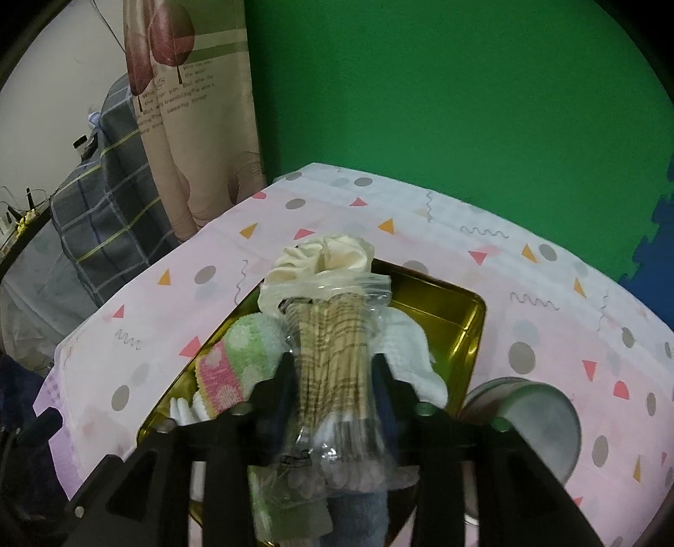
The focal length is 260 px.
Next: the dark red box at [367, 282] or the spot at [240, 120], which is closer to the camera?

I can't find the dark red box in this picture.

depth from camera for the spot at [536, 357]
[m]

Roughly 0.178 m from the viewpoint.

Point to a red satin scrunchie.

I can't find the red satin scrunchie in this picture.

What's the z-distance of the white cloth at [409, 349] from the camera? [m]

Approximately 0.134 m.

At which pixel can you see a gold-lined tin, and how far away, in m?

[442, 303], 0.202 m

